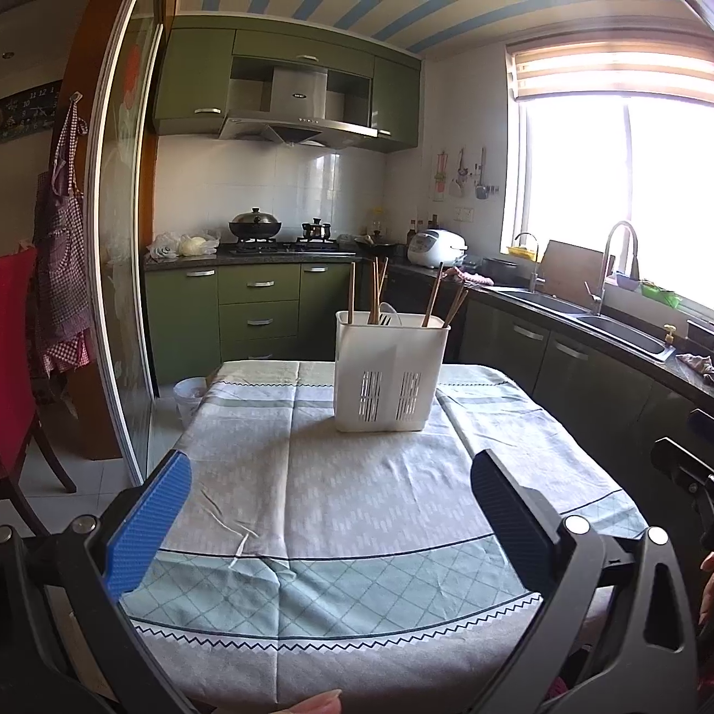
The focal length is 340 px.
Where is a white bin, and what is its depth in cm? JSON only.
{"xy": [386, 365], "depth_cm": 42.3}
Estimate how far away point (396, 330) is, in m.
0.40
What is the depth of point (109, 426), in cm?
122.2
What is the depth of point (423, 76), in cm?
174.4
